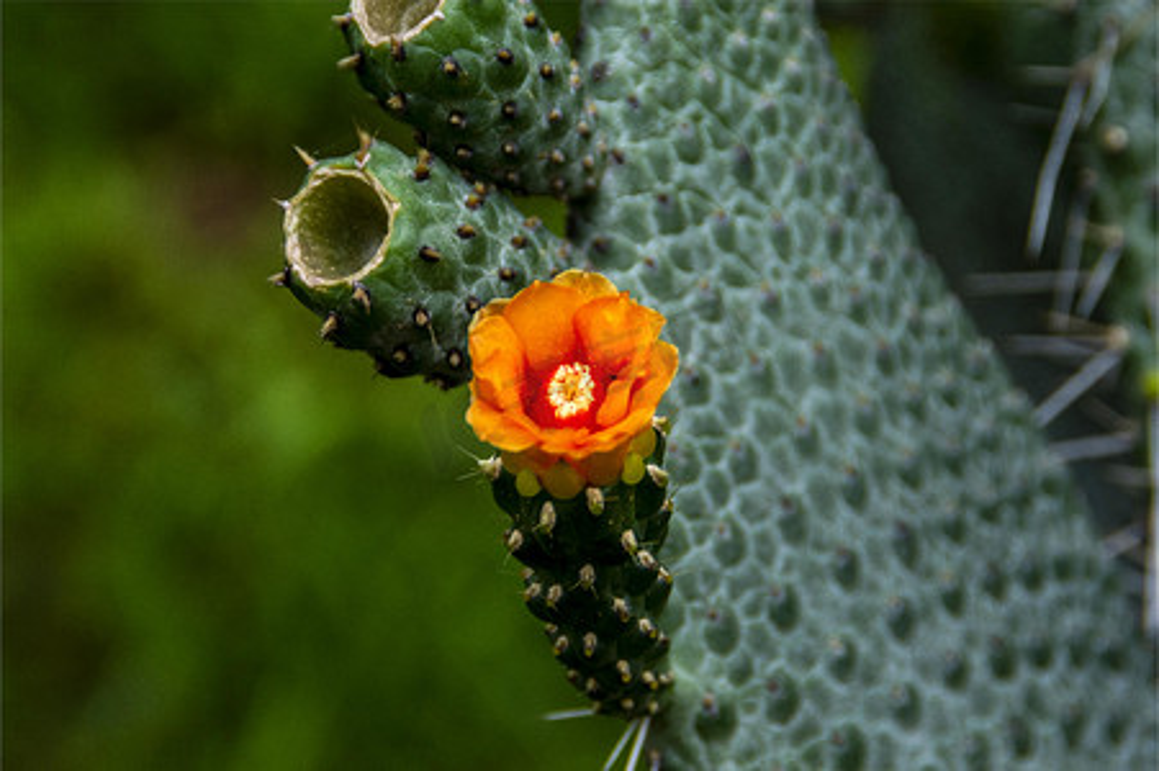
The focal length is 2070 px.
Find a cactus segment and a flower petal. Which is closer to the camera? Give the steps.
Cactus segment: pixel (597, 579), depth ≈ 38.7 cm
Flower petal: pixel (497, 363), depth ≈ 35.0 cm
Comparison: 35.0 < 38.7
Answer: flower petal
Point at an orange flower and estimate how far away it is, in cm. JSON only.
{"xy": [569, 379], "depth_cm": 35.3}
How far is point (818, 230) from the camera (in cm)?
50.6
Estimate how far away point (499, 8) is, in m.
0.413
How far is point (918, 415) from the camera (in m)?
0.521
